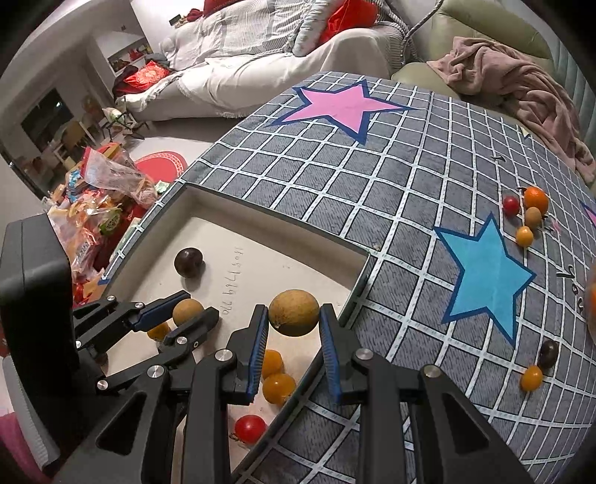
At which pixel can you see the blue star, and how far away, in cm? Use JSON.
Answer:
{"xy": [484, 271], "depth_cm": 15.1}

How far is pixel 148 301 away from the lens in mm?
199

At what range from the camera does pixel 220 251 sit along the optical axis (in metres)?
0.209

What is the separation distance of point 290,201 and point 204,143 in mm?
1500

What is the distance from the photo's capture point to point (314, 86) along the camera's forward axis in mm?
363

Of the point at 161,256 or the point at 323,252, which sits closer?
the point at 323,252

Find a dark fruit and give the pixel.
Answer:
(548, 353)

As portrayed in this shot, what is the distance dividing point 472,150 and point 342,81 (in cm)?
29.2

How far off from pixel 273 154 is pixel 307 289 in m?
0.186

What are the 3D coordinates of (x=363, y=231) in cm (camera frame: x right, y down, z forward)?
(6.2, -2.1, 19.3)

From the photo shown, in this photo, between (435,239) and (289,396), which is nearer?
(289,396)

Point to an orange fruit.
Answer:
[532, 377]

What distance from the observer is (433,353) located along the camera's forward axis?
0.442 ft

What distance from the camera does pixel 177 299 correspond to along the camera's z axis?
167 mm

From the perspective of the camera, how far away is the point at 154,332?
0.162m

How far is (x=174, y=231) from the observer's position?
0.770ft

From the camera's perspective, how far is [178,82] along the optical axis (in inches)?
44.20

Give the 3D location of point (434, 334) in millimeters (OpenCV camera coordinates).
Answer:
(106, 60, 141)

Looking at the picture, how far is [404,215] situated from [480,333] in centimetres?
12.8

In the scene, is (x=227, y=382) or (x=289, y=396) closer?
(x=227, y=382)
